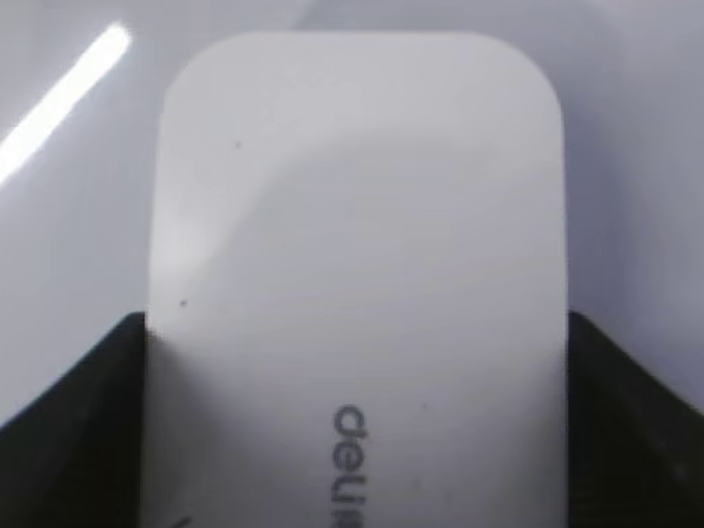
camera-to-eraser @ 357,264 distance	4 inches
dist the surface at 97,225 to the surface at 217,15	2 inches
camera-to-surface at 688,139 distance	5 inches
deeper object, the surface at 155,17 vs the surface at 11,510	the surface at 155,17
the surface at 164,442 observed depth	4 inches
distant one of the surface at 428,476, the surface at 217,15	the surface at 217,15
